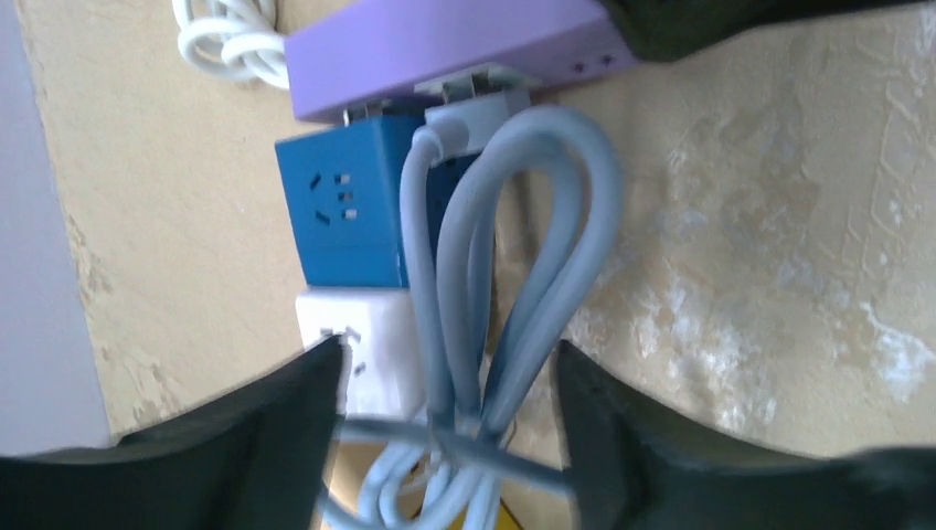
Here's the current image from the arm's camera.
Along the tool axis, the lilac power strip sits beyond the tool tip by 73 mm.
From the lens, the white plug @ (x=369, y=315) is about 162 mm away.
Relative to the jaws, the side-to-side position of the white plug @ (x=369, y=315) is 28 mm to the left.
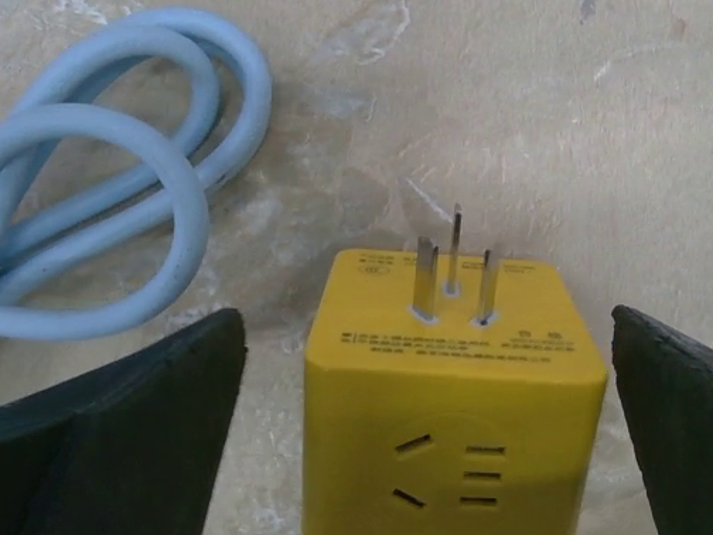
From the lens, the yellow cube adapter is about 117 mm away.
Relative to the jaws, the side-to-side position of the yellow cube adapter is 6 mm to the right.
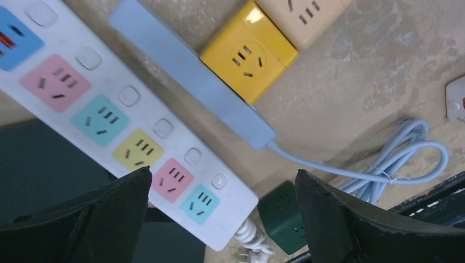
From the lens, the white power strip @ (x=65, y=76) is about 187 mm away.
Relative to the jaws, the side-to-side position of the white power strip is 128 mm to the left.
